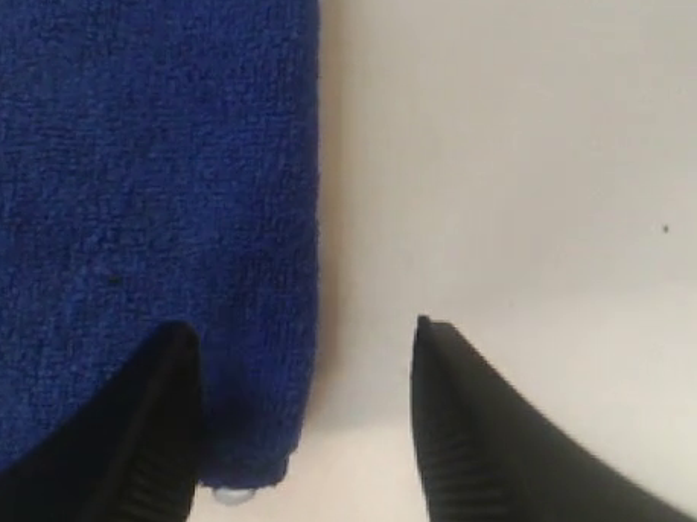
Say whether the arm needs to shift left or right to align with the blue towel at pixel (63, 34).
Left
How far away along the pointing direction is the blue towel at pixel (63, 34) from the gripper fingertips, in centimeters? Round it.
3 cm
